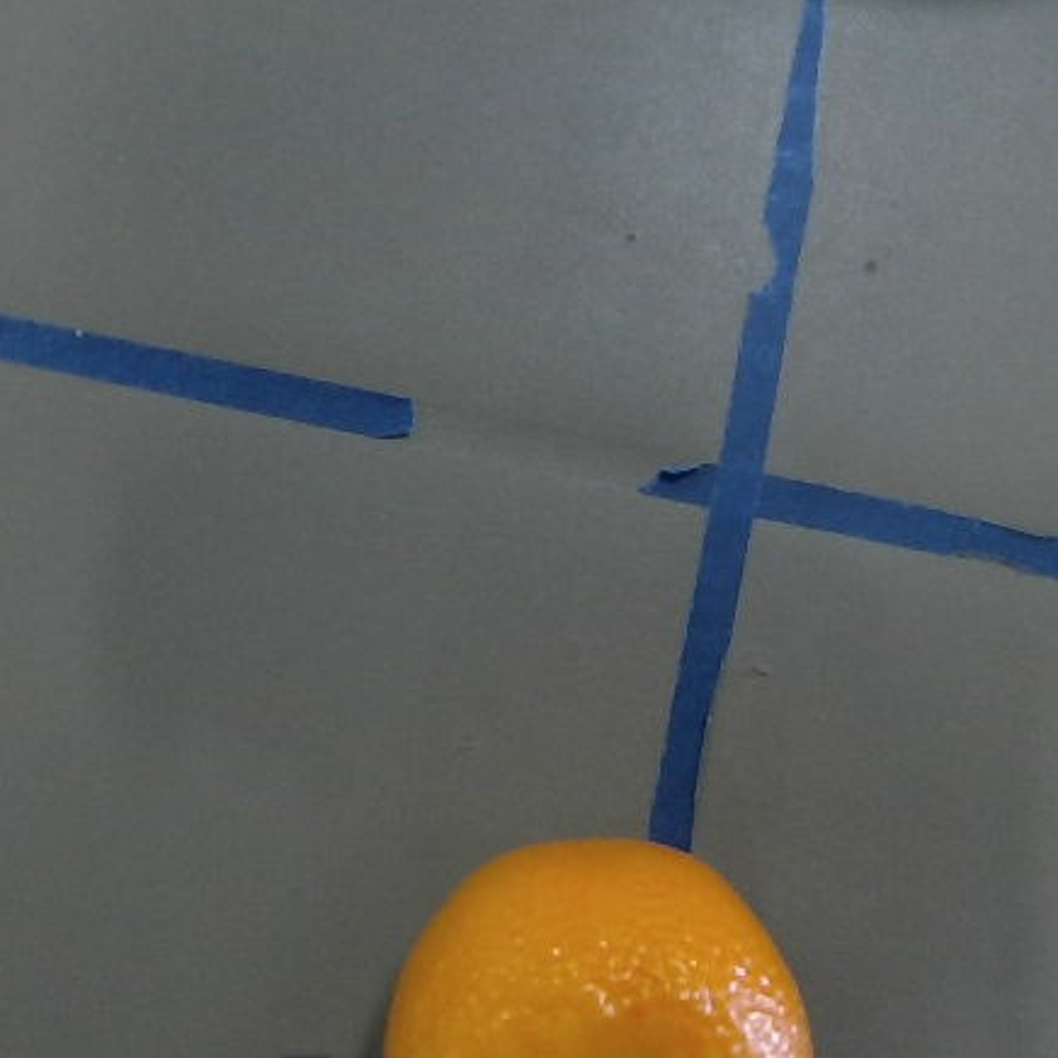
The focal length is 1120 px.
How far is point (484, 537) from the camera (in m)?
0.243
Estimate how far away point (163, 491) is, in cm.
24.1
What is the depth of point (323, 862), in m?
0.230
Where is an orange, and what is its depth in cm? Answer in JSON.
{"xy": [586, 947], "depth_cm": 18.1}
